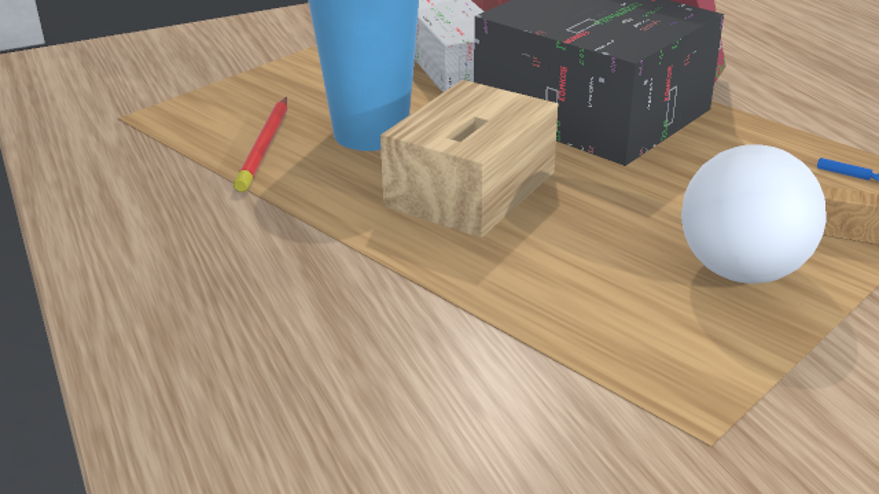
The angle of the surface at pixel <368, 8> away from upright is 6 deg.
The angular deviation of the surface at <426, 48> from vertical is 0 deg.
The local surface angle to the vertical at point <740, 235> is 12 deg.
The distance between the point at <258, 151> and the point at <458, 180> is 5.9 inches.
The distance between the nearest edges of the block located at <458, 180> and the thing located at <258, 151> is 3.3 inches.
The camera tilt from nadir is 57 deg.
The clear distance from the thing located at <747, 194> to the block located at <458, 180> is 3.9 inches.
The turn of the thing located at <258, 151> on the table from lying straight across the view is 85 deg.
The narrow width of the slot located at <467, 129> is 0.4 inches.
